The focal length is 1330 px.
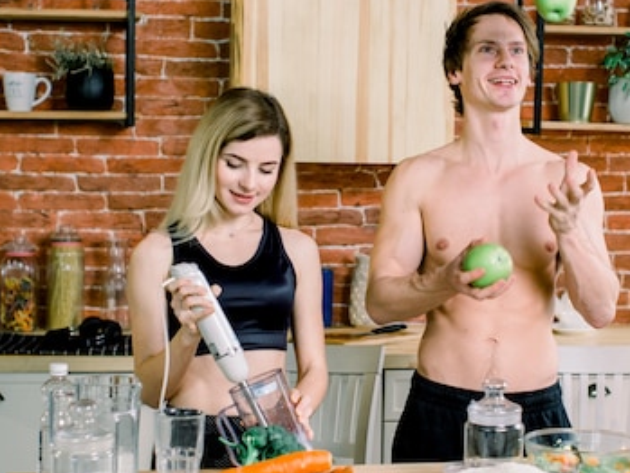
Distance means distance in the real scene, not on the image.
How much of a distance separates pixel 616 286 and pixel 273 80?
5.69 ft

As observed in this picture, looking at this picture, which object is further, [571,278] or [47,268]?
[47,268]

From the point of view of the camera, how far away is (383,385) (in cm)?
419

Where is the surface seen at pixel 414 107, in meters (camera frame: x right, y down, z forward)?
(0.33, -0.43, 4.45)

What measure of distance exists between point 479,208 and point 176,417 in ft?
3.59

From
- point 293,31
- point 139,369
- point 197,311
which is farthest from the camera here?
point 293,31

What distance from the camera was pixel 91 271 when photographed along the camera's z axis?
4680 mm

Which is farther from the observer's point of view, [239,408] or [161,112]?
[161,112]

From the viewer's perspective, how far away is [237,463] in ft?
7.55

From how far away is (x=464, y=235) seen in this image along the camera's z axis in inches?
123

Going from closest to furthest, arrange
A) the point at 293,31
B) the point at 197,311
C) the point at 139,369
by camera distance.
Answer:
the point at 197,311
the point at 139,369
the point at 293,31

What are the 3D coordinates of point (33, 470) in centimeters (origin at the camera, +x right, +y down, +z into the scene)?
(-84, 70, 405)

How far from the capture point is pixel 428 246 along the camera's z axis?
3.14 meters

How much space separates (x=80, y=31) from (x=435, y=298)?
217 centimetres

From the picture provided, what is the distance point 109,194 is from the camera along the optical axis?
468 centimetres

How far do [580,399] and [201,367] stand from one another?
3.48ft

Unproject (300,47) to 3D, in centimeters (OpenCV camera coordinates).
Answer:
(-5, -62, 438)

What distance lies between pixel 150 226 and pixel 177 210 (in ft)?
6.07

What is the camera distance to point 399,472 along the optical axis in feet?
8.70

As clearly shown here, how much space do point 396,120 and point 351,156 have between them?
0.19m

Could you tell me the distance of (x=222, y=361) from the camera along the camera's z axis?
2.32 meters

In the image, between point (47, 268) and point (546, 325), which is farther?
point (47, 268)

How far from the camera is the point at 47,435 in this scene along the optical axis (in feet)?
7.92
